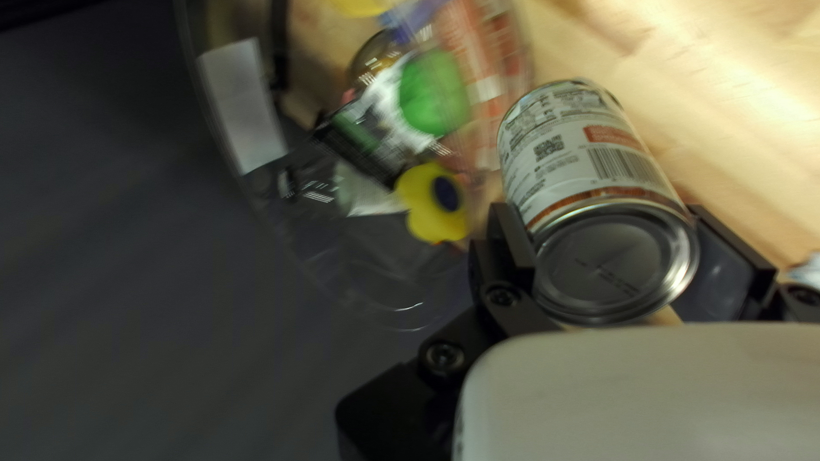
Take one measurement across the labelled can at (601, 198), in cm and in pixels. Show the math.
Actual size ≈ 4.3 cm
Endpoints: (523, 221), (668, 180)
Size in pixels = √((668 - 523)² + (221 - 180)²) = 151 px
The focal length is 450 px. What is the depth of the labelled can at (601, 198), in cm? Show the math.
Depth = focal length · actual size / size in pixels = 450 · 4.3 / 151 = 12.8 cm
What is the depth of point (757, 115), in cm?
37.1
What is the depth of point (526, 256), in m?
0.118
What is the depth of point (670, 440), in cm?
6.1
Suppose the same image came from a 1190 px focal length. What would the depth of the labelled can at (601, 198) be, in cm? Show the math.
Depth = focal length · actual size / size in pixels = 1190 · 4.3 / 151 = 33.9 cm
